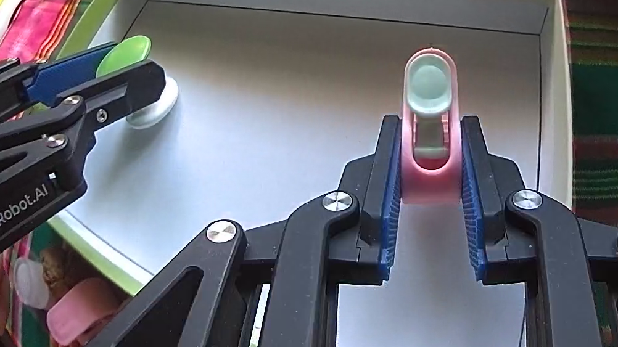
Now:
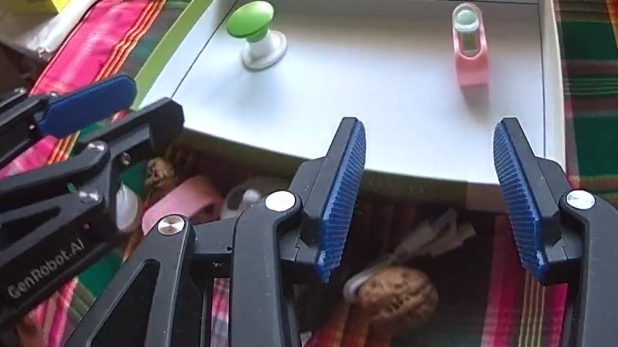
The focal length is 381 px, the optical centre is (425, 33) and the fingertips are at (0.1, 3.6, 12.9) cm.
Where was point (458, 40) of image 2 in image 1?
[411, 126]
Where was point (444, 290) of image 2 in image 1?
out of view
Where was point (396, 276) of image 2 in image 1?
out of view
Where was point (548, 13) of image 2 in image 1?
[557, 58]
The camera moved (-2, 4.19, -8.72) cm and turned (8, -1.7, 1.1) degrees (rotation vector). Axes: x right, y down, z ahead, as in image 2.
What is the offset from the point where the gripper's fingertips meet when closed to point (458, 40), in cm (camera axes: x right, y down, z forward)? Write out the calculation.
Same point in image 1: (411, 126)
Lens distortion: small
Without the rotation = (411, 126) rotated by (-8, 1.7, -1.1) degrees = (424, 185)
Shift in y = 185 - 40 = 145 px
Pixels from centre = 185 - 33 = 152 px
Depth = (focal length * move down - pixels from centre * move ahead) / shift = (381 * 4.19 - 152 * (-8.72)) / 145 = (1596.39 - (-1325.44)) / 145 = 2921.83 / 145 = 20.2 cm
Right of the camera = (x - centre x) * depth / focal length = (458 - 425) * 20.2 / 381 = 1.7 cm
Down from the camera = (y - centre y) * depth / focal length = (40 - 33) * 20.2 / 381 = 0.4 cm
Offset = (right, down, depth) - fingertips = (1.7, 0.4, 20.2) - (0.1, 3.6, 12.9) = (1.6, -3.2, 7.3) cm
Between the fingers? no
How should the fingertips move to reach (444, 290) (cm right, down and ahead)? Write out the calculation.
Same point in image 1: out of view, so can't triangulate
Depth ≈ 13.4 cm
Right of the camera ≈ 0.8 cm
Down from the camera ≈ 10.9 cm
Offset = (right, down, depth) - fingertips = (0.8, 10.9, 13.4) - (0.1, 3.6, 12.9) = (0.7, 7.3, 0.5) cm
Between the fingers? no
